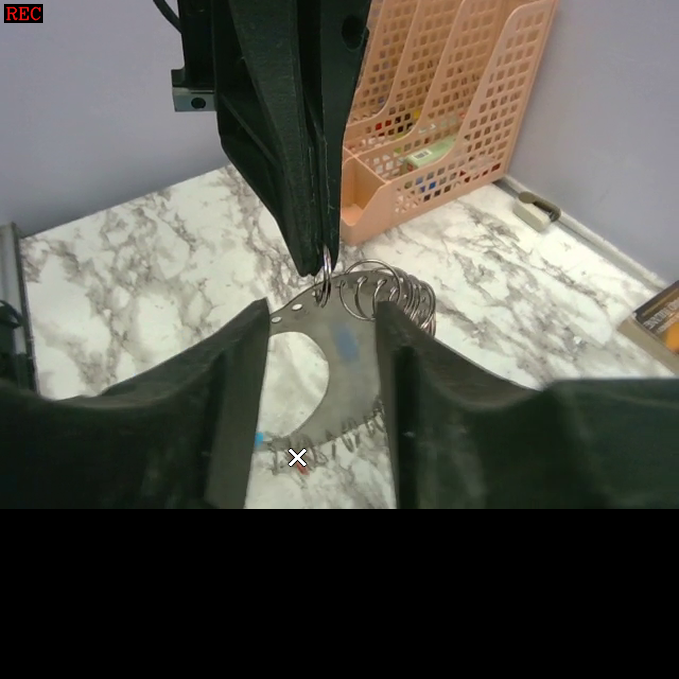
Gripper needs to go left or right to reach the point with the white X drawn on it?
left
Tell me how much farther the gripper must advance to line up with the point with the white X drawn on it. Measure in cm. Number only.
2.7
